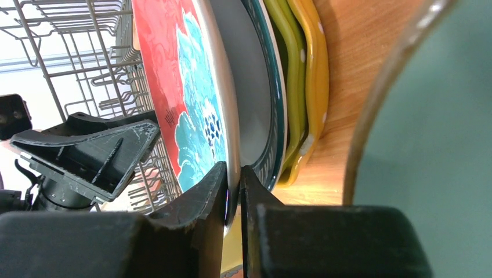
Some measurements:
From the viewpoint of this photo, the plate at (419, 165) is 12 centimeters away.
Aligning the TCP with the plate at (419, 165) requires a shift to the right.
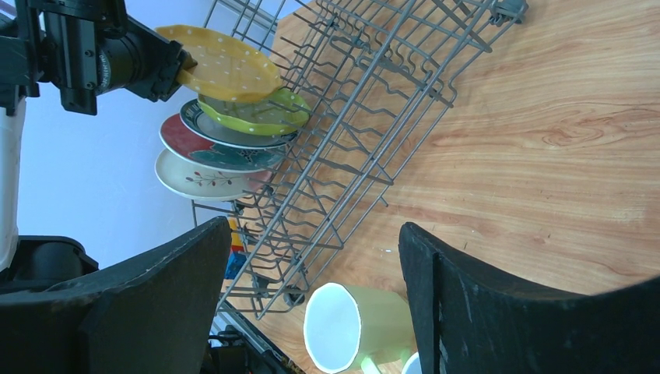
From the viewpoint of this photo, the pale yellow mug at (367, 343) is 30 centimeters away.
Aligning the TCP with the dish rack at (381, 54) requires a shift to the right.
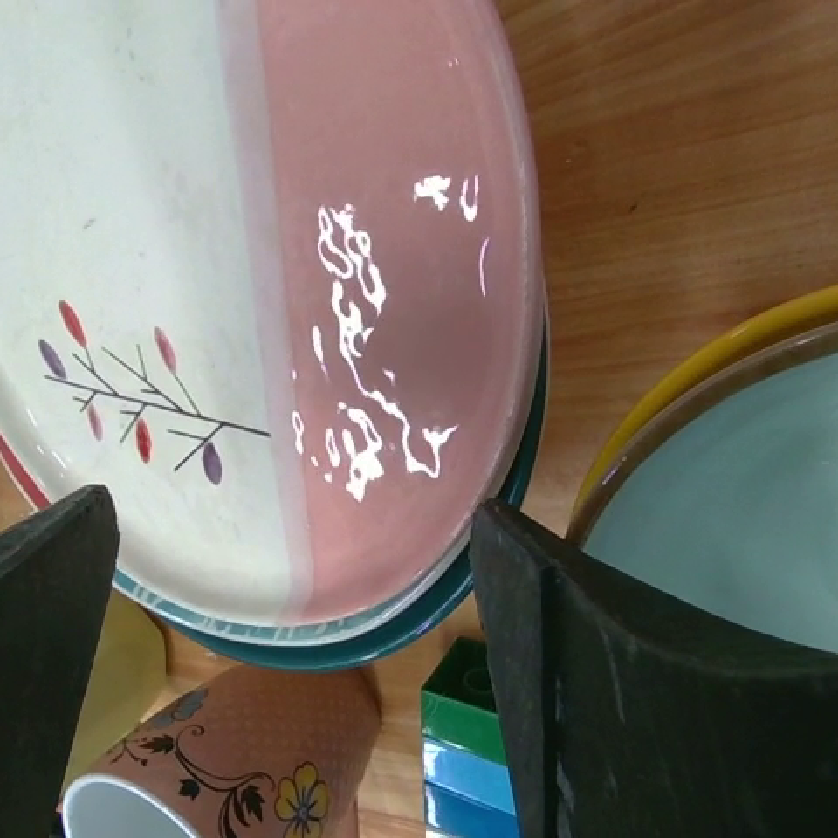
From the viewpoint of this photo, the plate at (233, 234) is 17 centimeters away.
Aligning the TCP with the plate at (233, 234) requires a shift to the left.
